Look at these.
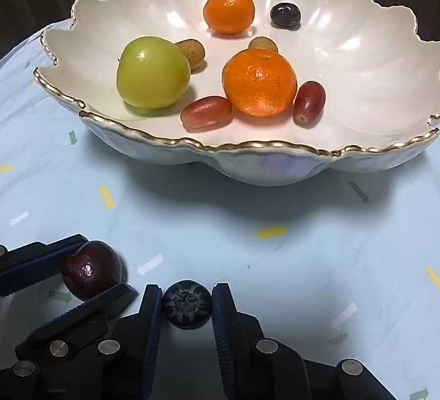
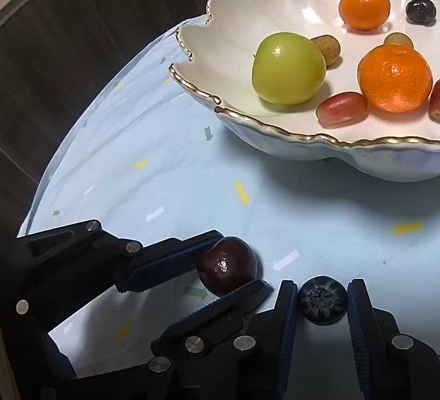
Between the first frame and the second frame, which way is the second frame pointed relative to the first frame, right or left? left
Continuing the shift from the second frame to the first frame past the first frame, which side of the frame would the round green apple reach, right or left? left
